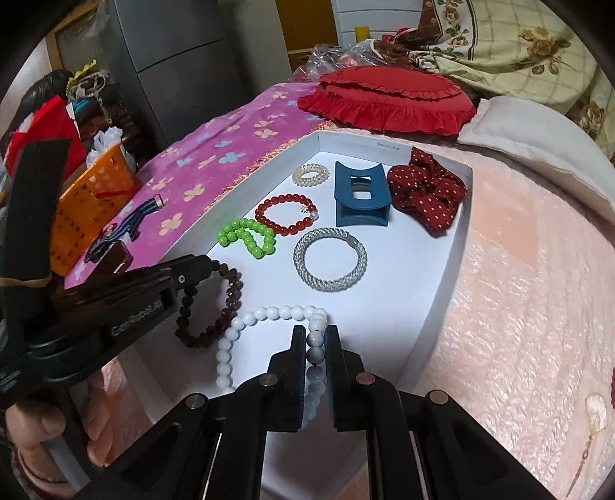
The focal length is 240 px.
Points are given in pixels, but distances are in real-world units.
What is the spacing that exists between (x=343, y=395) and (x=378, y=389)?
0.040 feet

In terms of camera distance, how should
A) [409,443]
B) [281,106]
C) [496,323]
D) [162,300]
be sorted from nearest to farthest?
1. [409,443]
2. [162,300]
3. [496,323]
4. [281,106]

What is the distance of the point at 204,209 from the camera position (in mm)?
277

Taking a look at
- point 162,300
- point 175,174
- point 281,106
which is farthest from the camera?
point 281,106

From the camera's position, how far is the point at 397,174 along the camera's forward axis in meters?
0.193

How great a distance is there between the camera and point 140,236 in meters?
0.279

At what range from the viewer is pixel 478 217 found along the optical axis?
19.5 cm

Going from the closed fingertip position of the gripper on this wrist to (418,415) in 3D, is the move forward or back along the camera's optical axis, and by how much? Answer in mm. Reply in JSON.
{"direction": "back", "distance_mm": 68}

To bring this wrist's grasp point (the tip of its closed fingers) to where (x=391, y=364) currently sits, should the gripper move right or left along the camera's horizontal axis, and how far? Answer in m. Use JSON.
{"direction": "right", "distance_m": 0.051}

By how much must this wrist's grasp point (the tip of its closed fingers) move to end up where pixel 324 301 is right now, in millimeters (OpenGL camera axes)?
(10, 16, -41)

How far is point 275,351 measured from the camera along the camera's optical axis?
0.154 metres

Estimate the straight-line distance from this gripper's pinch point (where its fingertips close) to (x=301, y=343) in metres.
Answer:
0.024

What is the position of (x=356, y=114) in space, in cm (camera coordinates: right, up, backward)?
(7.6, 25.7, -31.7)

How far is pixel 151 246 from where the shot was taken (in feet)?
0.853

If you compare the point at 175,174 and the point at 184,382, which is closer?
the point at 184,382

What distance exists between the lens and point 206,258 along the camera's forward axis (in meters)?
0.174

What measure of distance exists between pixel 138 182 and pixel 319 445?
22.08 inches

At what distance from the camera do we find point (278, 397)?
74 mm

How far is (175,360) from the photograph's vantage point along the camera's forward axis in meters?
0.159

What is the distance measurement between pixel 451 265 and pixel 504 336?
0.072m

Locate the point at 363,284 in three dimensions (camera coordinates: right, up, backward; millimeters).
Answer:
(40, -8, -173)

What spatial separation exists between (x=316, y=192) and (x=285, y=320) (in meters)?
0.146

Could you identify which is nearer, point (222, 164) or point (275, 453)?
point (275, 453)

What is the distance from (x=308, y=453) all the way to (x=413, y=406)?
8.8 centimetres

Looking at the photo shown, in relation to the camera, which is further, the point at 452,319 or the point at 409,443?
the point at 452,319

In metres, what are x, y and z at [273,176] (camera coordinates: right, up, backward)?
(-0.042, 0.112, -0.257)

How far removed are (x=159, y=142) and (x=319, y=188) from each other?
1163 mm
